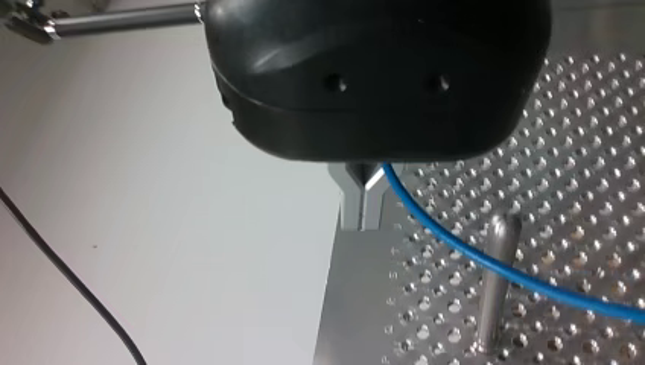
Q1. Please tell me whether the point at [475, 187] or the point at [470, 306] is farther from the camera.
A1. The point at [475, 187] is the farther one.

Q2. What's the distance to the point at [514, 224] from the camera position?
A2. Roughly 17.2 cm.

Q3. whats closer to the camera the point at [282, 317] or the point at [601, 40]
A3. Going with the point at [282, 317].

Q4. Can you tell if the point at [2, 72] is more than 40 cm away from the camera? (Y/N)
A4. Y

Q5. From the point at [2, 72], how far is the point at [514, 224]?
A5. I get 74.5 cm.

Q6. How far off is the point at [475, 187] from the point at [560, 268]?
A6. My estimate is 8.4 cm.

